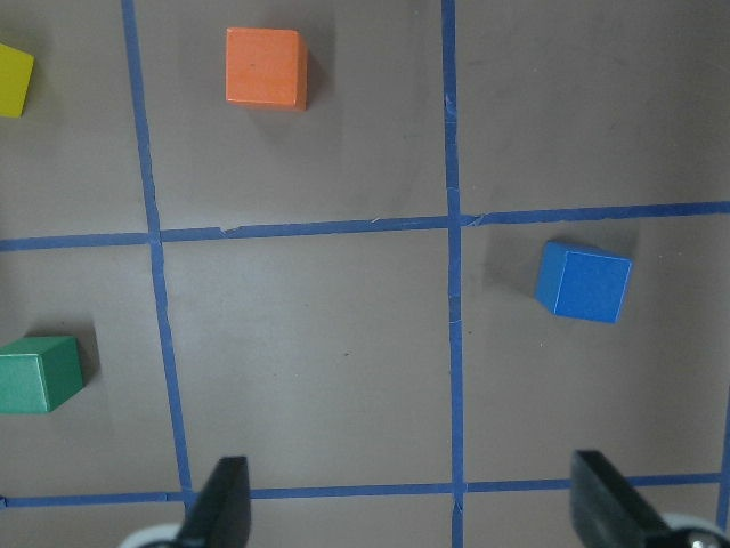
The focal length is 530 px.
Which sideways direction, right or left, would not bring the gripper nearer to the yellow block at (16, 63) as the camera sees it?
Answer:
right
If a tag for the gripper must sit beside it facing the green block at (39, 365), should it go on the gripper's left or right side?
Answer:
left
